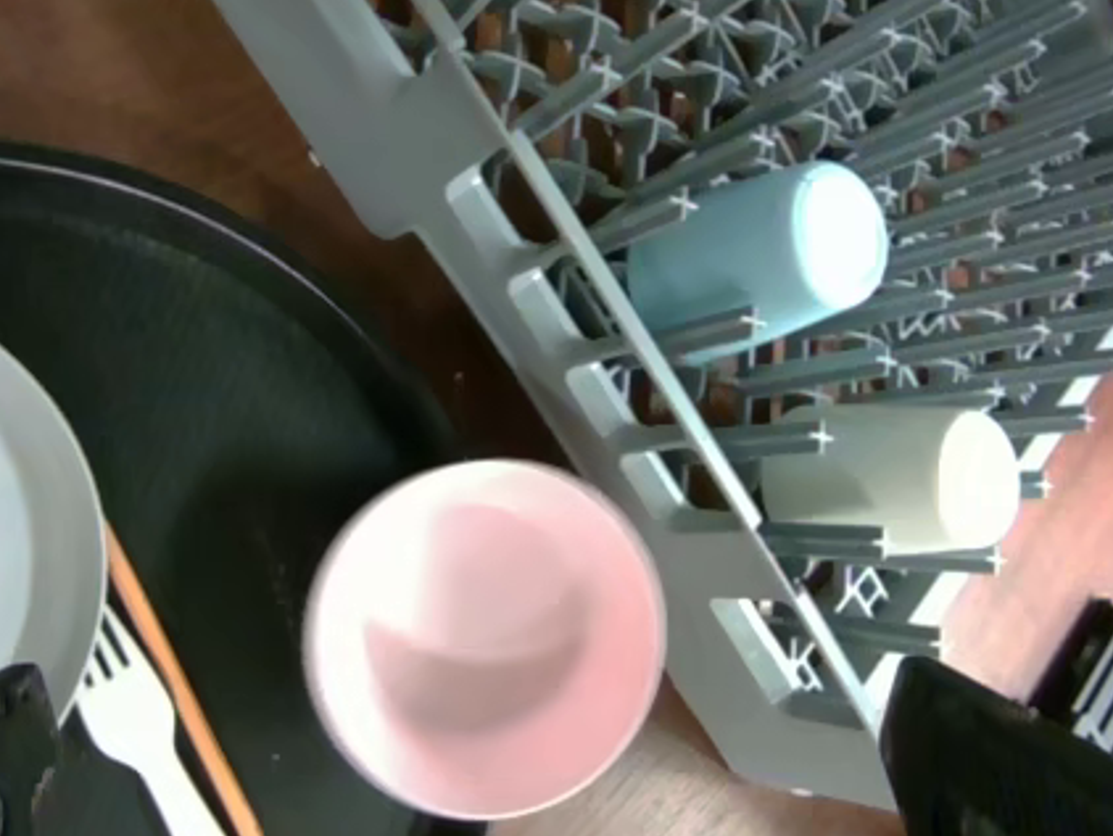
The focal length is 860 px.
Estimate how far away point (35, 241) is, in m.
0.294
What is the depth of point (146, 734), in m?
0.288
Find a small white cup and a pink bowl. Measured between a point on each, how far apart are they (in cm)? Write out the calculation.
Small white cup: pixel (911, 473), depth ~ 34.5 cm
Pink bowl: pixel (483, 615), depth ~ 30.7 cm
Difference across the image ~ 18.0 cm
Depth difference = 34.5 - 30.7 = 3.8 cm
Distance = sqrt(difference across the image**2 + depth difference**2) = sqrt(18.0**2 + 3.8**2) = 18.4 cm
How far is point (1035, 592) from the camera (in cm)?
53.7
